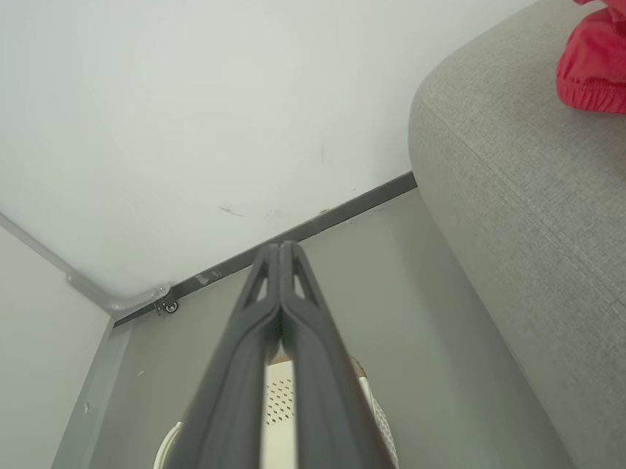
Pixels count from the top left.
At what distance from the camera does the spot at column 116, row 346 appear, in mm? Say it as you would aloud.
nine hundred fifty-four millimetres
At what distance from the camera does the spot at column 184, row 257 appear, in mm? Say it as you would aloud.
nine hundred sixty-four millimetres
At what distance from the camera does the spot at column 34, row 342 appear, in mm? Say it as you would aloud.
seven hundred forty-three millimetres
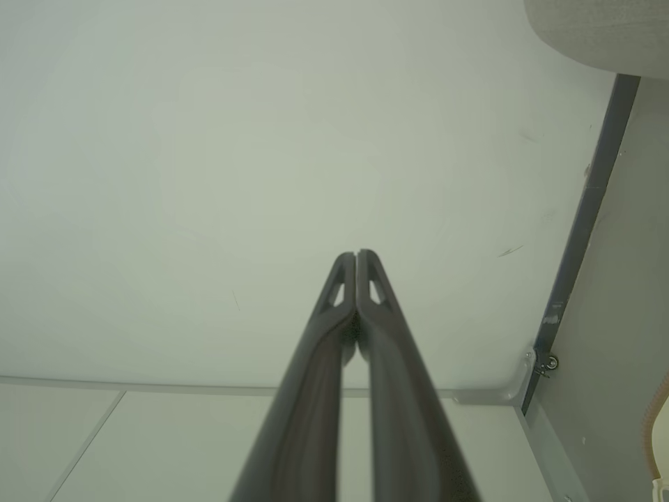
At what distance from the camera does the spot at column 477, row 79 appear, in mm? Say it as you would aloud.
six hundred fifty-two millimetres
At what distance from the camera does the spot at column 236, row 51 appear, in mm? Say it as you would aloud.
six hundred forty-three millimetres
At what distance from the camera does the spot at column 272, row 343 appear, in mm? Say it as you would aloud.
nine hundred seventy millimetres
